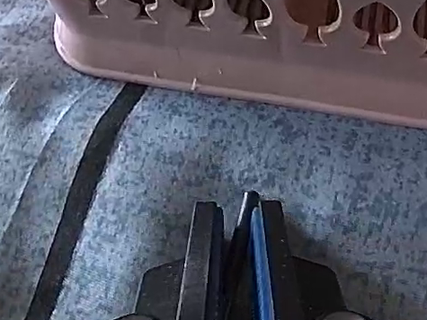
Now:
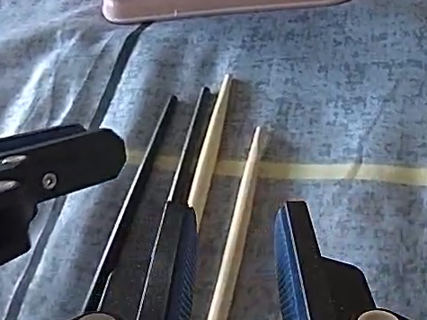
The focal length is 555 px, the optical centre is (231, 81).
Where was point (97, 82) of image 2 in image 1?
[37, 223]
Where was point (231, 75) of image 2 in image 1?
hidden
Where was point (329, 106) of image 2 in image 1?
out of view
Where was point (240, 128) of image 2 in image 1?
out of view
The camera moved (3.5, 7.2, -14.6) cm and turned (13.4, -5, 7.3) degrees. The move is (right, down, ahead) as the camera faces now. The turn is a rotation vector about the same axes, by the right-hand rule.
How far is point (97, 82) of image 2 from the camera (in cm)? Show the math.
Same point in image 1: (37, 223)
Lens distortion: too large to triangulate
Estimated depth ~ 27.0 cm
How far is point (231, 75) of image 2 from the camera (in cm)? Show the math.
Same point in image 1: hidden, so can't triangulate
Estimated depth ~ 24.7 cm
